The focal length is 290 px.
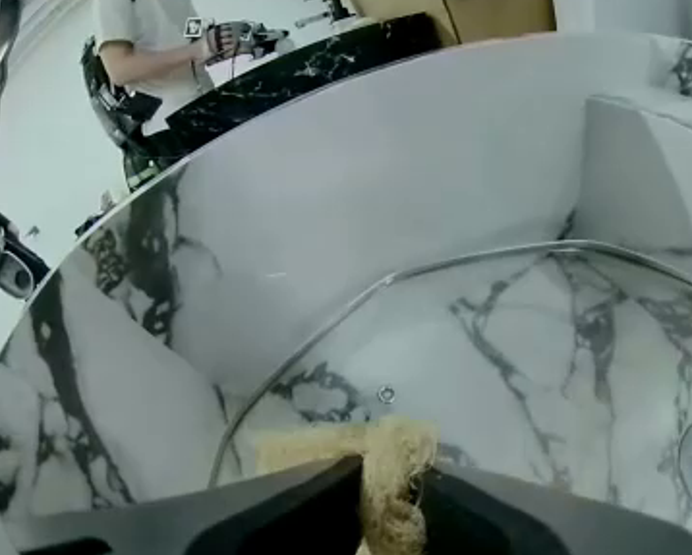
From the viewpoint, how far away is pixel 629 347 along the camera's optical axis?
137 mm

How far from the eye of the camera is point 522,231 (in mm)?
193

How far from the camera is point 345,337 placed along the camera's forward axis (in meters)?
0.21

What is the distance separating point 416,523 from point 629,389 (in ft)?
0.50

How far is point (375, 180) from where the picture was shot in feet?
0.49

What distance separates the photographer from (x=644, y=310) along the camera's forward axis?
0.15 meters

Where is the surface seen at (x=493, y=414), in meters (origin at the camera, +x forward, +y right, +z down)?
(0.146, 0.087, 0.080)

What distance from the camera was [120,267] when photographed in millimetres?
140

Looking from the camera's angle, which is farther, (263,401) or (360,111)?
(263,401)

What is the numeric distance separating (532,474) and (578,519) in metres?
0.10

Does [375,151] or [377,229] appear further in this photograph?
[377,229]

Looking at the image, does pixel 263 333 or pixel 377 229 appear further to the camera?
pixel 263 333

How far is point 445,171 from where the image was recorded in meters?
0.15

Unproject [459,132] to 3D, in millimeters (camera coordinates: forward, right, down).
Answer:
(142, 58, -78)

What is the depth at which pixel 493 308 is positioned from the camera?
201 mm

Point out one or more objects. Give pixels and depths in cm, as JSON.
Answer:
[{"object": "marble sink", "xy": [399, 202], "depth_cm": 15.9}]

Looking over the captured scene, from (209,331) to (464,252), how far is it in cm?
17.7

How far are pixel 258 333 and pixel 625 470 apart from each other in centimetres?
23.4
